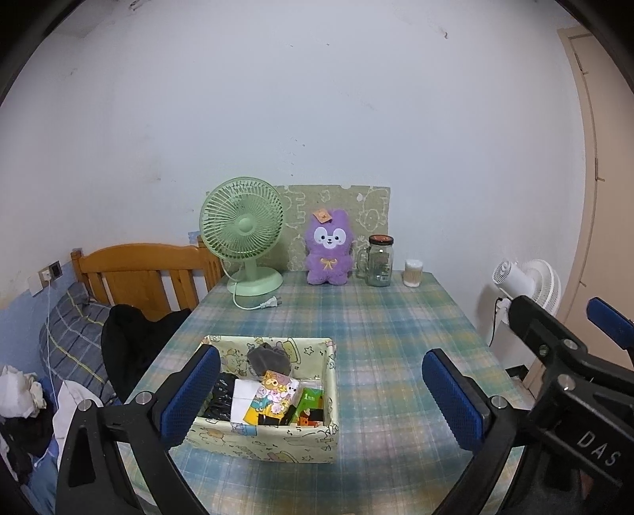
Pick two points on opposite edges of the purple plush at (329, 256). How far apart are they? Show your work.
True size ≈ 18.2 cm
Edges: (329, 220), (329, 282)
Apparent size = 282 - 220 = 62 px
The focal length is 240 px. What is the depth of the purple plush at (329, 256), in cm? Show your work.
Distance from the camera = focal length × true size / apparent size = 240 × 18.2 / 62 = 70.5 cm
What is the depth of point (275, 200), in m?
0.570
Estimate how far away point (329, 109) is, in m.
0.608
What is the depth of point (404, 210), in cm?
73.1
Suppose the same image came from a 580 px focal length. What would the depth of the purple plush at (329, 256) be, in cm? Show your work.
Distance from the camera = focal length × true size / apparent size = 580 × 18.2 / 62 = 170.3 cm
